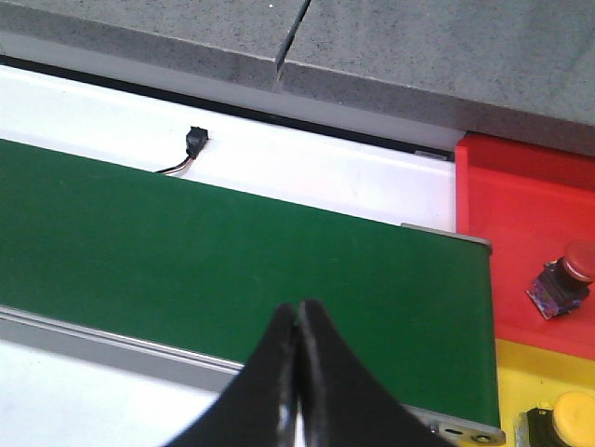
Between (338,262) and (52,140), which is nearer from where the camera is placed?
(338,262)

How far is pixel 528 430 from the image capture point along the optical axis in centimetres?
33.9

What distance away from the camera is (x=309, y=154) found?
0.54 metres

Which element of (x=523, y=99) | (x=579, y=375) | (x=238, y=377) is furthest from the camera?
(x=523, y=99)

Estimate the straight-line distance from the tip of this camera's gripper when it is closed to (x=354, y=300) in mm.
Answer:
237

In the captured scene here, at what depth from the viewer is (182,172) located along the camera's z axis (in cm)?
50.6

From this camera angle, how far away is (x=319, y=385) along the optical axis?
7.6 cm

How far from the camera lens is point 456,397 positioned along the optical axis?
1.012ft

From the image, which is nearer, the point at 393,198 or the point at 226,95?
the point at 393,198

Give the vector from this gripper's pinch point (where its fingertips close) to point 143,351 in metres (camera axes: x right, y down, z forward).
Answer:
(-0.107, 0.064, 0.201)

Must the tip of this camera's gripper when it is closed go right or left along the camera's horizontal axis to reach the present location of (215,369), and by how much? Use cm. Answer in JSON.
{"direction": "left", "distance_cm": 5.8}

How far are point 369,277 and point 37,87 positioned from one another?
48.3 cm

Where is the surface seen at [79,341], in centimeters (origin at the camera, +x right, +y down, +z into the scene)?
(-16.1, 9.6, 34.4)

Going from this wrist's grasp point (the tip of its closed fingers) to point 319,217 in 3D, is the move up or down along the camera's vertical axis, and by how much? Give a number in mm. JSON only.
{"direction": "up", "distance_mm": 28}

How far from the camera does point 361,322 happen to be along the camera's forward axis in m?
0.34

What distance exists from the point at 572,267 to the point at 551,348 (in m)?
0.07

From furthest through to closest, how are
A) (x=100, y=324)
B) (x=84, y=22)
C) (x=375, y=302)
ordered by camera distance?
(x=84, y=22)
(x=375, y=302)
(x=100, y=324)

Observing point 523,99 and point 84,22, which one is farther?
point 84,22

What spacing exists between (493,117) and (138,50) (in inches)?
15.64

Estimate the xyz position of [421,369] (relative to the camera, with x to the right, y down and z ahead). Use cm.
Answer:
(8.8, 10.8, 31.9)

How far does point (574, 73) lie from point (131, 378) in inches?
21.71

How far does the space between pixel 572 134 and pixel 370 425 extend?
50.7 centimetres

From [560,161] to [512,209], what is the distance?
7.4cm

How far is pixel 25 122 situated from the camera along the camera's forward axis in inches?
21.06

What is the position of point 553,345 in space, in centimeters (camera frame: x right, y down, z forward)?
(21.1, 10.8, 37.6)

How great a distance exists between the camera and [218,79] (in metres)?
0.53

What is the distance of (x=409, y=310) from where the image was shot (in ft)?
1.14
